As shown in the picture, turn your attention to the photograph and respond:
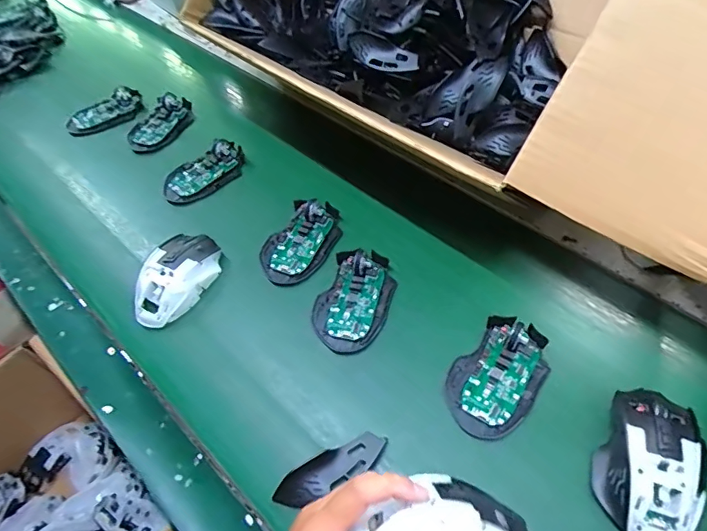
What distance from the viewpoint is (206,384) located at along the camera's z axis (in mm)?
466

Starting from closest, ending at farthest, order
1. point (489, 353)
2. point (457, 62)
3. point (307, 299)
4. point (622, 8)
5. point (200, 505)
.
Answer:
point (622, 8) → point (200, 505) → point (489, 353) → point (307, 299) → point (457, 62)

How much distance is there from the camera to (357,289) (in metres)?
0.502

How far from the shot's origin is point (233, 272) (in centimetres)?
54.4

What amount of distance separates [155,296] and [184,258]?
50mm

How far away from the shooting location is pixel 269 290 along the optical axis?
1.695ft

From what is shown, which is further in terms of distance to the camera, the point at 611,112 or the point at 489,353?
the point at 489,353

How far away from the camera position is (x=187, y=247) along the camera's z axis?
0.534m

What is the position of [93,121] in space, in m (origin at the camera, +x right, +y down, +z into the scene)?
(-0.405, -0.225, 0.753)

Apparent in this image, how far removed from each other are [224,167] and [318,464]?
407 millimetres

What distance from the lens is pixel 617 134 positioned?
0.365 m

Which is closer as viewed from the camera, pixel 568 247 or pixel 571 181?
pixel 571 181

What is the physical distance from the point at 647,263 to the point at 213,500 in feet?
1.554

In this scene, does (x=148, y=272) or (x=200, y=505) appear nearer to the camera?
(x=200, y=505)

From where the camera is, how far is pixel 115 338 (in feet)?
1.631

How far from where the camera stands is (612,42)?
349mm

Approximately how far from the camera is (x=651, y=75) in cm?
34.8

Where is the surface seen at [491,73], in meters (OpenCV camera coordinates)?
(0.152, -0.211, 0.530)

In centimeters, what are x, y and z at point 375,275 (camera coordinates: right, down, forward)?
(2.4, 1.1, 51.2)

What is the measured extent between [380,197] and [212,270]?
0.343 metres

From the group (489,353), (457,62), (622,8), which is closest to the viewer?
(622,8)

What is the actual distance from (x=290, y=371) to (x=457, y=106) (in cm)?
33.7

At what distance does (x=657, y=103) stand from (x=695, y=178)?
0.209 ft
